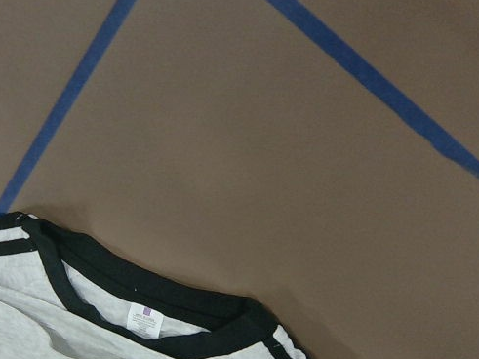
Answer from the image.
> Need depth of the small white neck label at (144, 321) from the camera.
323 millimeters
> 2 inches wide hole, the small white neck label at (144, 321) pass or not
yes
